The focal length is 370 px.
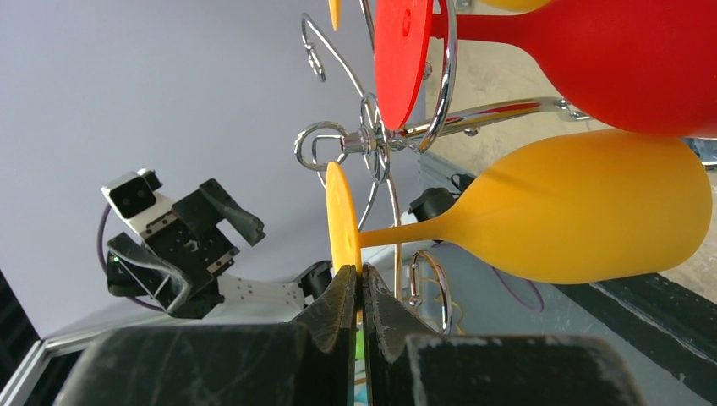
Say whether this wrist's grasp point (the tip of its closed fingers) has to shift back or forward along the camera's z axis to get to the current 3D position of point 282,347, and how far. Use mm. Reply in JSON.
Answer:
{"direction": "back", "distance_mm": 116}

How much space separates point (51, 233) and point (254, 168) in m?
0.422

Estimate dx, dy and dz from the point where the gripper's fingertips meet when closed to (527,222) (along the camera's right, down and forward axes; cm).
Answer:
(7.4, -2.0, 1.5)

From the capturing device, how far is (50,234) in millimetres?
735

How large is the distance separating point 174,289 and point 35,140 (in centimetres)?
53.9

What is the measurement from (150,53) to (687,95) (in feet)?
2.558

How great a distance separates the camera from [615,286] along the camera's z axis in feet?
1.505

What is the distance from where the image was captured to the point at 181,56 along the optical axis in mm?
684

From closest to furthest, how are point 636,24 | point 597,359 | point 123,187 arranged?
point 597,359 → point 636,24 → point 123,187

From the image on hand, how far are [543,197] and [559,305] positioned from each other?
0.474 meters

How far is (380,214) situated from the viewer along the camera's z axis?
3.132 feet

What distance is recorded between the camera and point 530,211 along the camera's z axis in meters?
0.163

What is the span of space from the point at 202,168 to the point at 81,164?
21.8cm

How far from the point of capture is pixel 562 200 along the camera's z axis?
16.1cm

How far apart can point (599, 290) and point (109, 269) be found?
61.9cm

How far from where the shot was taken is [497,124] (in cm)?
60.9

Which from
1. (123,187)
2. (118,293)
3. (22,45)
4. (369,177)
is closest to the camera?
(123,187)

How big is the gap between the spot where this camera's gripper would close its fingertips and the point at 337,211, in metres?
0.031

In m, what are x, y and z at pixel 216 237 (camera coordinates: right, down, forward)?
(-0.186, 0.037, 0.459)

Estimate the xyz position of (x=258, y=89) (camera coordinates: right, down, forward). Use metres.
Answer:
(-0.218, -0.242, 0.746)

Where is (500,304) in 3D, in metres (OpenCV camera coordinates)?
(0.262, 0.185, 0.706)

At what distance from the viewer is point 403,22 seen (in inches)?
4.90

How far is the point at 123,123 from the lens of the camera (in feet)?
2.291

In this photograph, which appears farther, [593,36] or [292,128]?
[292,128]

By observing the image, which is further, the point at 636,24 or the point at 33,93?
the point at 33,93

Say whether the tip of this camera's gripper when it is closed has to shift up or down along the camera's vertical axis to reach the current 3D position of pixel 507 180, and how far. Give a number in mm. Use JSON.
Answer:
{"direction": "up", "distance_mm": 39}

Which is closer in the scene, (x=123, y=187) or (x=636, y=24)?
(x=636, y=24)
